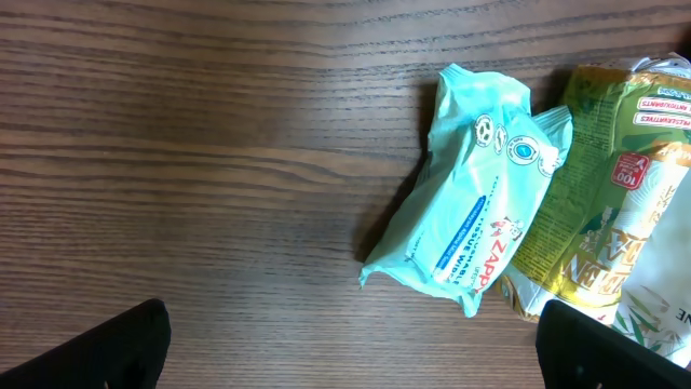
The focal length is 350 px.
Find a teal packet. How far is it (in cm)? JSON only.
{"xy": [498, 149], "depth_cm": 15.9}
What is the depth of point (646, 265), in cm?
19.5
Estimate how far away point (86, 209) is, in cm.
18.4
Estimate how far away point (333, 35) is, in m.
0.170
